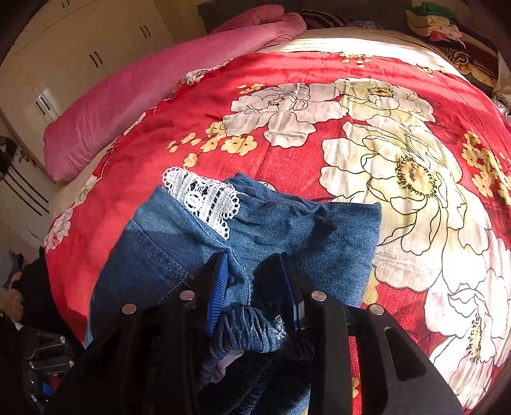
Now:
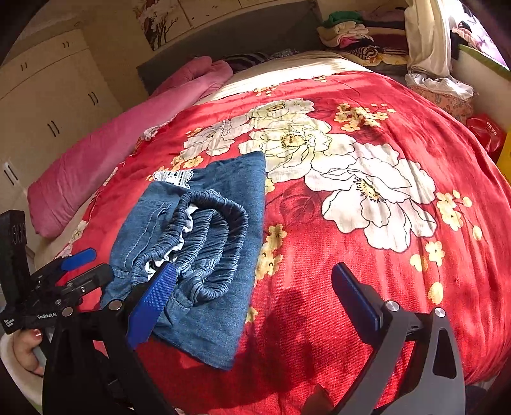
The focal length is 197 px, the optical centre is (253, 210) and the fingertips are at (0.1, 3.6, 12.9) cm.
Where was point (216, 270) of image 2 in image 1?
out of view
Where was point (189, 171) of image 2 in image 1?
[232, 193]
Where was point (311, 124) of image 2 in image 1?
[436, 150]
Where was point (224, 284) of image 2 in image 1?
out of view
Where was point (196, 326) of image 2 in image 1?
out of view
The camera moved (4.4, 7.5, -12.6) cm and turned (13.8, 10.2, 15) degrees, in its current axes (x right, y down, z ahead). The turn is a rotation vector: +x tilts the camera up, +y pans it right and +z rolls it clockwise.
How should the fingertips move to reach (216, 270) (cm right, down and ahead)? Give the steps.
Match in image 1: out of view, so can't triangulate
Estimated depth ~ 15.2 cm
Right of the camera ~ -3.0 cm
Down from the camera ~ 4.9 cm
Offset = (right, down, depth) - fingertips = (-3.0, 4.9, 15.2) - (0.1, 3.6, 12.9) = (-3.1, 1.3, 2.3) cm
If I closed now, would that point be between the fingertips? no
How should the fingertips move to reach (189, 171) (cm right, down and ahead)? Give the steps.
Match in image 1: (232, 193)
Lens distortion: small
Corrected for the turn = (232, 193) rotated by (-13.8, -10.2, -15) degrees = (198, 252)
Disparity in y = 252 - 171 = 81 px
Pixels from centre = 252 - 210 = 42 px
Depth = (focal length * move down - pixels from centre * move ahead) / disparity = (197 * 7.5 - 42 * (-12.6)) / 81 = (1477.5 - (-529.2)) / 81 = 2006.7 / 81 = 24.8 cm
Right of the camera ~ -8.5 cm
Down from the camera ~ -5.1 cm
Offset = (right, down, depth) - fingertips = (-8.5, -5.1, 24.8) - (0.1, 3.6, 12.9) = (-8.6, -8.7, 11.9) cm
If I closed now, would that point be between the fingertips? no
